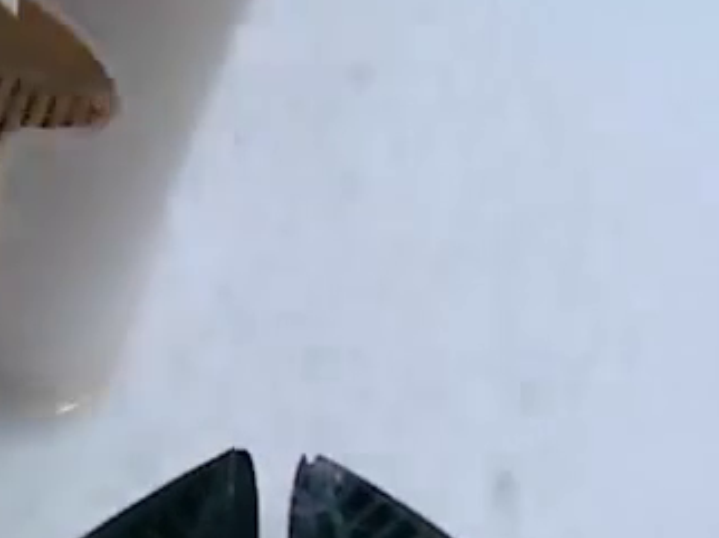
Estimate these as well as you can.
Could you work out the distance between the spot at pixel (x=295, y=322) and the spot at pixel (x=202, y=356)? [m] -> They're about 0.026 metres apart.
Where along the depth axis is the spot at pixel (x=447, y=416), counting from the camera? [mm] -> It's about 258 millimetres away.
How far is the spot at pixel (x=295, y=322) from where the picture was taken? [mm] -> 254 millimetres or so.
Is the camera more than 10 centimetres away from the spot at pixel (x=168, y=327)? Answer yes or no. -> Yes.
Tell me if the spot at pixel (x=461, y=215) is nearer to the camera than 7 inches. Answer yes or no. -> No.
